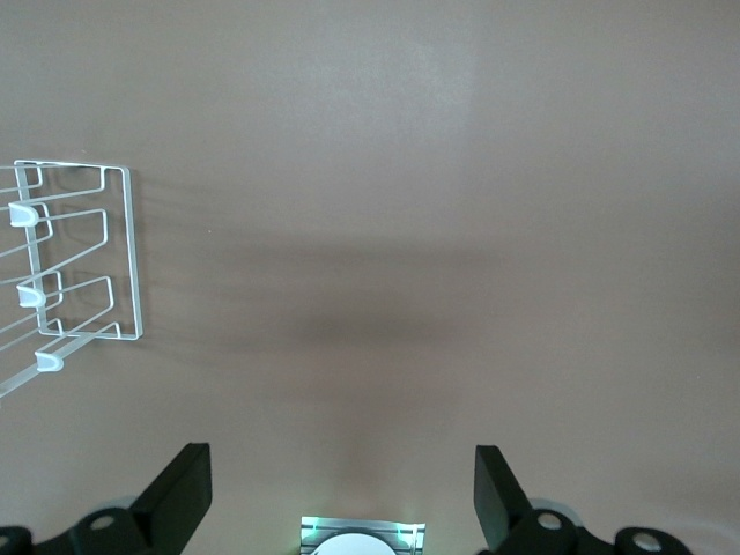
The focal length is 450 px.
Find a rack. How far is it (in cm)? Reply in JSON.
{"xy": [63, 205], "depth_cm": 55.7}
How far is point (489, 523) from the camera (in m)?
0.13
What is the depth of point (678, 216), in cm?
56.0
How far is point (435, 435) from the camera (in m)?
0.65
